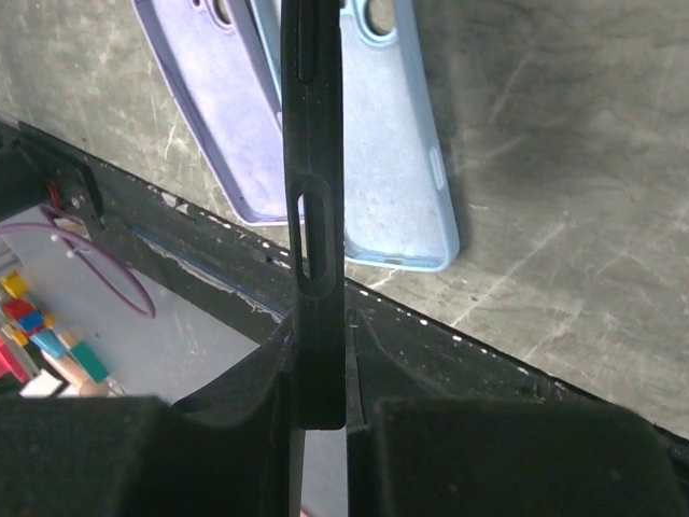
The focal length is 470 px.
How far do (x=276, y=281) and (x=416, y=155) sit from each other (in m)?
0.17

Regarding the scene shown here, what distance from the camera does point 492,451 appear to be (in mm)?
31

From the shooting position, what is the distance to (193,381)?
566mm

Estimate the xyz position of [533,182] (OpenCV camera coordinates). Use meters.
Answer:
(0.077, -0.031, 0.189)

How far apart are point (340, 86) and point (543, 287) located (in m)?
0.16

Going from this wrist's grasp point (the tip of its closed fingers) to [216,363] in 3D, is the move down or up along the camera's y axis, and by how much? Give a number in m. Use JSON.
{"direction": "down", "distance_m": 0.091}

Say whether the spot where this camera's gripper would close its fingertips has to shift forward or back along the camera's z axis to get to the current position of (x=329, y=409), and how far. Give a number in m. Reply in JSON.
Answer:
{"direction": "back", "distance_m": 0.045}

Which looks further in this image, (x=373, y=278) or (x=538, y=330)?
(x=373, y=278)

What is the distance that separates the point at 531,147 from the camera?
0.596 ft

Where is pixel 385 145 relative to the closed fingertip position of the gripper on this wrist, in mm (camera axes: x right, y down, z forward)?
(24, -71, 69)

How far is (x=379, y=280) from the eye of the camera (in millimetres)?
275

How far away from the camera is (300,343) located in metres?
0.10

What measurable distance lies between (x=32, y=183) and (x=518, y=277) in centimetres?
46.0

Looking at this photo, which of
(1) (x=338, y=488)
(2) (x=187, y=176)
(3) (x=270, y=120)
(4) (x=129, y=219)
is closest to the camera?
(3) (x=270, y=120)

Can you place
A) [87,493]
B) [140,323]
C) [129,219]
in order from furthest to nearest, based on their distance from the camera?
[140,323]
[129,219]
[87,493]

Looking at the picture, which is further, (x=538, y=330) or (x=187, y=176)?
(x=187, y=176)

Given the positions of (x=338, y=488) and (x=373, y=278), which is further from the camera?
(x=338, y=488)

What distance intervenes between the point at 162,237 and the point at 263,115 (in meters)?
0.20

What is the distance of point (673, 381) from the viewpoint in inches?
7.87

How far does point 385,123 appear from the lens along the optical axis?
212 mm

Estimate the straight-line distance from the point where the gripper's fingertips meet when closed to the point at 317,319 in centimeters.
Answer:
4.9

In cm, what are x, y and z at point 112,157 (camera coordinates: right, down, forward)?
(-19.4, -8.4, 38.9)

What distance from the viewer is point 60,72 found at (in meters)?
0.36

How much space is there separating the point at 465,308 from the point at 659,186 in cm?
11.0

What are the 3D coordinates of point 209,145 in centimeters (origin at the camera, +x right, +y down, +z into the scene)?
(-8.4, -7.0, 29.1)

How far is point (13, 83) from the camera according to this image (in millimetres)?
424

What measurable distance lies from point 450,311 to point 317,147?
0.18m
